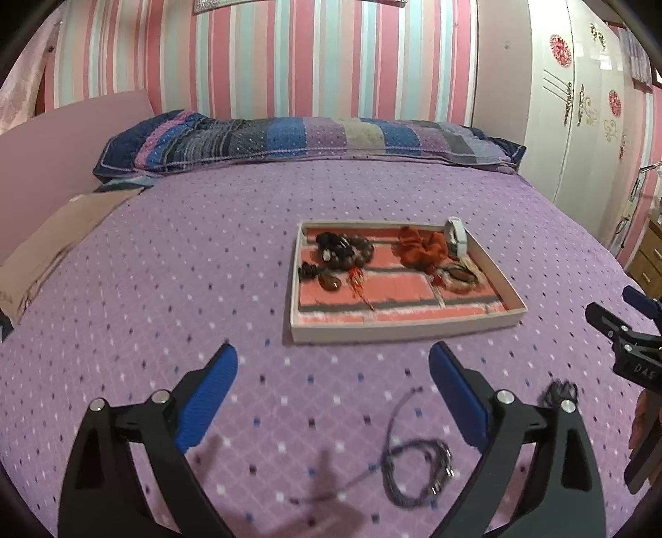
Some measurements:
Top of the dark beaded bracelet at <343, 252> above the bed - 1.5 inches
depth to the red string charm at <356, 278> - 15.0 inches
